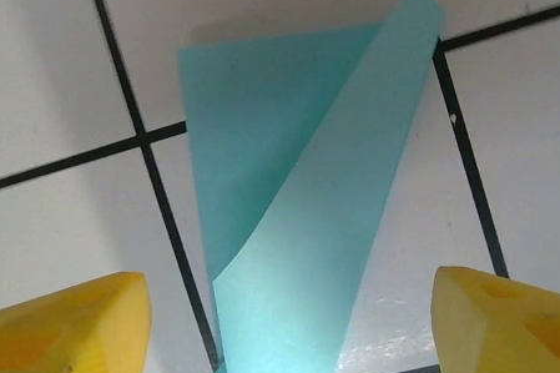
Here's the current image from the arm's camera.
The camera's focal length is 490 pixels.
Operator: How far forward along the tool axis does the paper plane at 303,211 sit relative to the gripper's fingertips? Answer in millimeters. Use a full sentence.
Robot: The gripper's remaining advance to be level with the paper plane at 303,211 is 59 millimeters.
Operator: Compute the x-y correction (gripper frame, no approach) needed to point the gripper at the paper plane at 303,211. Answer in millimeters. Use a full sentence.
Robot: The in-plane displacement from the gripper axis to the paper plane at 303,211 amounts to 6 millimeters to the right and 25 millimeters down.
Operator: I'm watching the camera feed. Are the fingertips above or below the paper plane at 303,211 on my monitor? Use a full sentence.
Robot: The fingertips appear below the paper plane at 303,211 in the frame.
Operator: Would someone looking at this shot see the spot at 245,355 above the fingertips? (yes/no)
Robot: No.
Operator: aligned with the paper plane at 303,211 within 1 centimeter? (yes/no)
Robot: No
